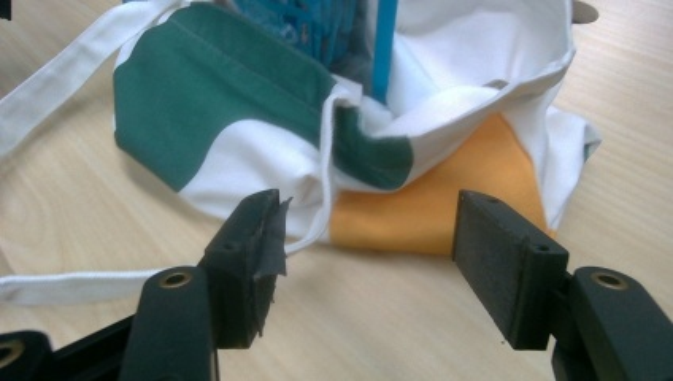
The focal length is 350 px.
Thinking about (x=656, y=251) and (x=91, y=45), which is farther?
(x=91, y=45)

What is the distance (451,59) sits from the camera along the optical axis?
24.5 cm

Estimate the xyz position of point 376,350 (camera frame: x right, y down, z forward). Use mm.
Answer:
(19, 76, 163)

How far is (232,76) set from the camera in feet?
0.669

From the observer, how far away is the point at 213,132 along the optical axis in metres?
0.186

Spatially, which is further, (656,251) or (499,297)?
(656,251)

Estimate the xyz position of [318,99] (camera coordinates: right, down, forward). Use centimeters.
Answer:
(-1.0, -5.0, 19.1)

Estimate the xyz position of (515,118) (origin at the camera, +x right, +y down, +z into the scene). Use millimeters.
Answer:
(91, -36, 174)

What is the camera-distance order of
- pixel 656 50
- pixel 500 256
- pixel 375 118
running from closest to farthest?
pixel 500 256 → pixel 375 118 → pixel 656 50

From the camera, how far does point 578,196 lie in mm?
210

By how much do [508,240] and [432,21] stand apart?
23.6 cm

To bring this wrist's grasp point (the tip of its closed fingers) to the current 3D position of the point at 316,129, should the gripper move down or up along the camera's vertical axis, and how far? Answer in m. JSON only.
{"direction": "up", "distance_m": 0.039}

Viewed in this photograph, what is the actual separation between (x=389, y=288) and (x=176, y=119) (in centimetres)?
15.0

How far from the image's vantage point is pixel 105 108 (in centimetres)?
26.6

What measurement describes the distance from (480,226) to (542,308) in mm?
24

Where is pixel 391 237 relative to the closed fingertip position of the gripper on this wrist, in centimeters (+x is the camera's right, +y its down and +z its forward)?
(2.0, 1.8, 6.7)

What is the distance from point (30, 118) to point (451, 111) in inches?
11.07

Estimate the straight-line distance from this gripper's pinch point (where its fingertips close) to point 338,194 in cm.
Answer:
7.8

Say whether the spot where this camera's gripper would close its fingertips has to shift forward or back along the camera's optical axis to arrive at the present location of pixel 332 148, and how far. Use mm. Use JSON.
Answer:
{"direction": "forward", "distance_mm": 67}

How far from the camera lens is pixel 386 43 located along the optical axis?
19.9 cm

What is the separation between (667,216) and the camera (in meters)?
0.200

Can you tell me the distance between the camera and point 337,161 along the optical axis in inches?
7.17

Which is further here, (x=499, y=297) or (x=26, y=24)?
(x=26, y=24)

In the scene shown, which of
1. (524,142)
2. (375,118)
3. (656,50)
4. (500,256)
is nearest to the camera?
(500,256)

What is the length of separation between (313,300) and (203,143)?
0.102 meters

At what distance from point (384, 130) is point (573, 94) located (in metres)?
0.176

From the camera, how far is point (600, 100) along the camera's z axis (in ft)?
0.849
